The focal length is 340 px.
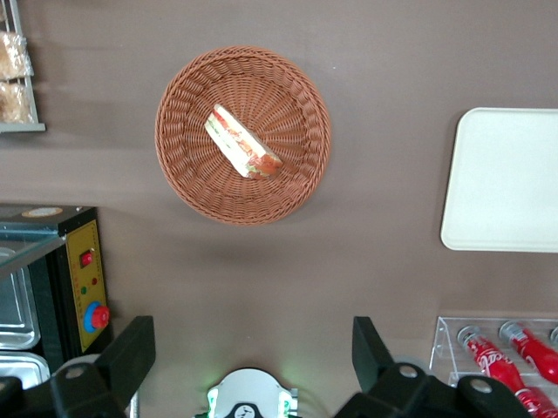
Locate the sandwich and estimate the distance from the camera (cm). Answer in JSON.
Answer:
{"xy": [242, 142], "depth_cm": 51.4}

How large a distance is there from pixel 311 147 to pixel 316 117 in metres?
0.055

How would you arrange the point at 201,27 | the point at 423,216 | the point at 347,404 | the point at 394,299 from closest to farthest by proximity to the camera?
1. the point at 347,404
2. the point at 201,27
3. the point at 423,216
4. the point at 394,299

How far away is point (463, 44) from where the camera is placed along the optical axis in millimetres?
563

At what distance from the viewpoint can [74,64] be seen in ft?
1.907

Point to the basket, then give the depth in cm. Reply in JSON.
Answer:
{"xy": [192, 183], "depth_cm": 60.6}

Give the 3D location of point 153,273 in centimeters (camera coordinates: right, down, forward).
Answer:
(-26.1, 12.2, 69.0)

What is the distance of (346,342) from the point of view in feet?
2.387

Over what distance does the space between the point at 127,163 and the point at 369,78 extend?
0.461 m

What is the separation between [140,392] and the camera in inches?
30.48

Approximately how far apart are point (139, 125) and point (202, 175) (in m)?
0.143

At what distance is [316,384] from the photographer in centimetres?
76.0

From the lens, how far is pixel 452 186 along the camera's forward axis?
62.8 cm

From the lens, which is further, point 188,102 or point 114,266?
point 114,266

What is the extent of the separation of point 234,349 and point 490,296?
0.548m

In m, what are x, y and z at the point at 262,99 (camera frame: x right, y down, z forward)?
(-0.032, -0.197, 0.584)

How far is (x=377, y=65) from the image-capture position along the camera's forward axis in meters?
0.574

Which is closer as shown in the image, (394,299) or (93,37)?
(93,37)

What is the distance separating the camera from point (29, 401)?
0.099 m
